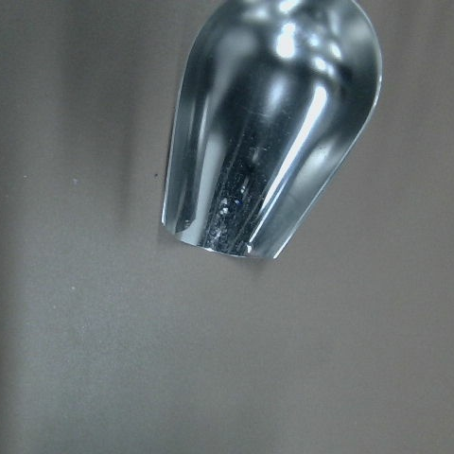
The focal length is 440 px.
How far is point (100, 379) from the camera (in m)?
0.278
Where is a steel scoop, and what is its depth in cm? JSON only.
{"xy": [281, 84], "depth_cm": 22.4}
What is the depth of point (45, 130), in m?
0.241
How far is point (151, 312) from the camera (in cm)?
27.2
